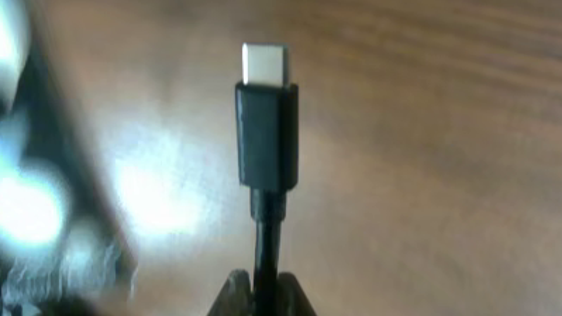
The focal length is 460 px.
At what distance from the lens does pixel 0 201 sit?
0.192 m

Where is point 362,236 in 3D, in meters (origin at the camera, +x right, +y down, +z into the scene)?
(0.053, 0.050, 0.303)

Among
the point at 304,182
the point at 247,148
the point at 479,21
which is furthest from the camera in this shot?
the point at 304,182

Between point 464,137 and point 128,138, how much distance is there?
0.909ft

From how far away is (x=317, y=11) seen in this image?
0.289 metres

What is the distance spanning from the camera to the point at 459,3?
246mm

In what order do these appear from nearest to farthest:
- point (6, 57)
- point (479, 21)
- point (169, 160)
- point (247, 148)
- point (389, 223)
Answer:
point (247, 148)
point (6, 57)
point (479, 21)
point (389, 223)
point (169, 160)

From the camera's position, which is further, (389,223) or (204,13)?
(204,13)

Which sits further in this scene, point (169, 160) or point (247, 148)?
point (169, 160)

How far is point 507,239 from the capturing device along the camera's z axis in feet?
0.848

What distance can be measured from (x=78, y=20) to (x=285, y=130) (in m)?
0.390

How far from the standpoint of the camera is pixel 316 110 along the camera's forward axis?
0.303m

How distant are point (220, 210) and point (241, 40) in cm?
13.3

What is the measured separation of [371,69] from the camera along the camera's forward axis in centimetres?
27.9

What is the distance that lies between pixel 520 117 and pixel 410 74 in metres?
0.063

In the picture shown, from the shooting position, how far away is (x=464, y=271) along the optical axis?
27.4 centimetres

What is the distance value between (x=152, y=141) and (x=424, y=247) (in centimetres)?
23.2

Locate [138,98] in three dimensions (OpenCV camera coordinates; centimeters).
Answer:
(-12.2, -5.1, 38.6)

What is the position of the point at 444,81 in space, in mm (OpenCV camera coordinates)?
(92, -44, 258)

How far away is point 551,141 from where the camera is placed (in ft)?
0.781

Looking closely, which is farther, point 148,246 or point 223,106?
point 148,246

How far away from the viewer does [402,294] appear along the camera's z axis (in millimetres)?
297

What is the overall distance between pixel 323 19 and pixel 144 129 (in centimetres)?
18.8
